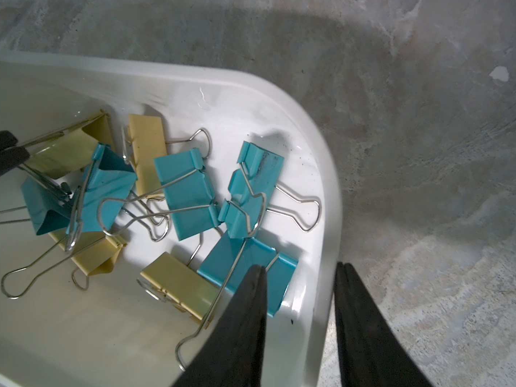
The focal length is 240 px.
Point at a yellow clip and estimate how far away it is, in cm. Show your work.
Location: (64, 153)
Endpoints: (63, 134), (84, 166)
Size in the image = sqrt((84 - 63)**2 + (166 - 134)**2) = 38 px
True size ~ 2.9 cm
Depth = focal length * true size / size in the image = 240 * 2.9 / 38 = 18.3 cm
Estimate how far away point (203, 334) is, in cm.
16.4
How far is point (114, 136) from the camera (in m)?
0.18
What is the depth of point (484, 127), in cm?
13.5
